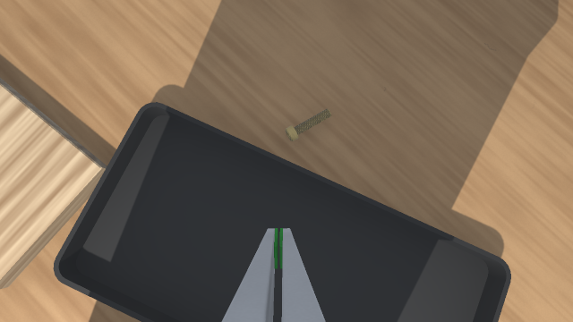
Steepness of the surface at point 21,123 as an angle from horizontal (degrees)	0
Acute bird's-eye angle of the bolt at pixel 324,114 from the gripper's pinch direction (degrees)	30
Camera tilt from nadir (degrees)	10
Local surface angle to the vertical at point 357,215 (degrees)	90
